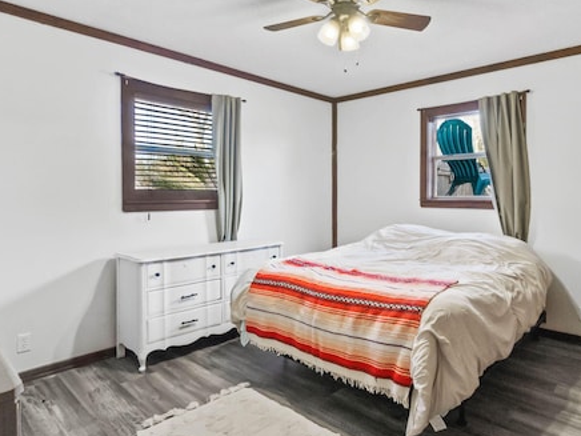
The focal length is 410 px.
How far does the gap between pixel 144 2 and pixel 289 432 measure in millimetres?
2904

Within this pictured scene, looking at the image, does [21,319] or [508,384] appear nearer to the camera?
[508,384]

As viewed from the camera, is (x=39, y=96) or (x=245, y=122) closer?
(x=39, y=96)

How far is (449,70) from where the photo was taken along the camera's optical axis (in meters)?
4.15

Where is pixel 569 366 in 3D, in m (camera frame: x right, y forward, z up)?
(2.15, 2.89, -1.14)

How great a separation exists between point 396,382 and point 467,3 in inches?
97.5

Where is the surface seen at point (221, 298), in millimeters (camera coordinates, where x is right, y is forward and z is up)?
(-573, 3648, -696)

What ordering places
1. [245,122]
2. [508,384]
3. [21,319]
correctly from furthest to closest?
[245,122] → [21,319] → [508,384]

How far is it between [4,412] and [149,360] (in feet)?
8.15

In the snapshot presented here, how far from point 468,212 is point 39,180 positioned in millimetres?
3749

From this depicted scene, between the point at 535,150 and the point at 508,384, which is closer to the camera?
the point at 508,384

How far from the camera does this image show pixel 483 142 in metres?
3.95

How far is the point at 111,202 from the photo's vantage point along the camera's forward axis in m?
3.58

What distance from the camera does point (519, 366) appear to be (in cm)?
294

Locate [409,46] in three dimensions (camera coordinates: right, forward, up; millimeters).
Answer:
(1045, 3547, 1486)

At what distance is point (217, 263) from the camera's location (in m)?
3.61

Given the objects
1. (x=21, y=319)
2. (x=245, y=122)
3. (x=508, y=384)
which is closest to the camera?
(x=508, y=384)

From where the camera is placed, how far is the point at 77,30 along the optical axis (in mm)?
3415

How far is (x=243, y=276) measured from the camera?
10.6 ft

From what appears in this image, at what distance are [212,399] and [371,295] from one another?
1239 mm

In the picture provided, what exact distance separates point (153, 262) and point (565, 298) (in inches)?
138

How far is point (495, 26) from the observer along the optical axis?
307cm

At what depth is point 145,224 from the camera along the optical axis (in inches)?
149
